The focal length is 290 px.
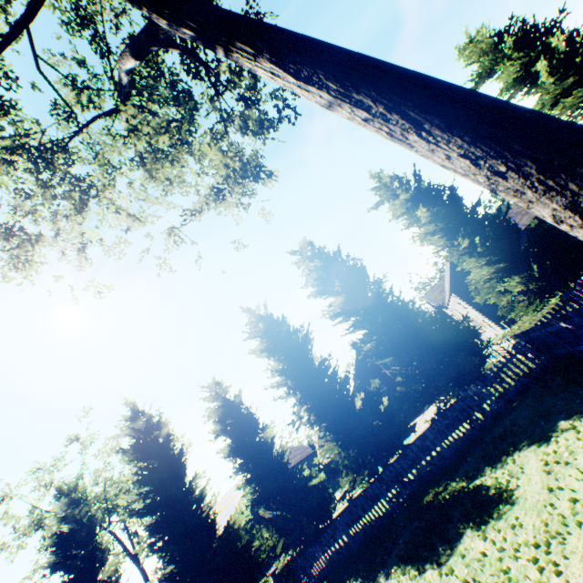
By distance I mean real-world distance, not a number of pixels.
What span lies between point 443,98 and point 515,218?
183 feet

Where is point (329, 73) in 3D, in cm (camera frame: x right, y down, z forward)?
(36, -210, 281)

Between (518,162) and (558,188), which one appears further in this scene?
(518,162)

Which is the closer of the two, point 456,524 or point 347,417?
point 456,524

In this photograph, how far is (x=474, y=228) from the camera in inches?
569

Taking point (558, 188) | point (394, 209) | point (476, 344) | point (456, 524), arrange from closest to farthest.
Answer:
point (558, 188) < point (456, 524) < point (476, 344) < point (394, 209)

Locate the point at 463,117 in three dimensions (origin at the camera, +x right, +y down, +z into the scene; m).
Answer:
(1.31, -1.33, 2.22)

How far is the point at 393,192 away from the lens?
16406 mm

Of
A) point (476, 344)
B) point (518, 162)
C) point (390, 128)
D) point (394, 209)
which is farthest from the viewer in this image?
point (394, 209)

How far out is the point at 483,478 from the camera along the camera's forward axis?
7.57 metres

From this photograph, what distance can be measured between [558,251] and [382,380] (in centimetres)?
3073

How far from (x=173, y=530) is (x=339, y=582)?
9.32 meters

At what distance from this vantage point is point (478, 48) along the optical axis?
16656 millimetres

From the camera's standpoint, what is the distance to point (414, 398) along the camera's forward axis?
1264 centimetres

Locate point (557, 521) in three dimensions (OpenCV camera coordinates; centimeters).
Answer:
(406, 350, 444)

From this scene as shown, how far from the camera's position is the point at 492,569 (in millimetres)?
4734

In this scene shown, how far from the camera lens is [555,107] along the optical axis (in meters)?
15.9

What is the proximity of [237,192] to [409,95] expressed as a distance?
34.7 feet

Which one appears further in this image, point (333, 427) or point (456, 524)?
point (333, 427)

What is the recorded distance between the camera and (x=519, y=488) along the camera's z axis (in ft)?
19.4

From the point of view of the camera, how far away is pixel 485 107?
2180 mm

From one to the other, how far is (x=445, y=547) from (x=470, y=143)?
813cm

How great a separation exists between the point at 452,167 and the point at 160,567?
20.9m
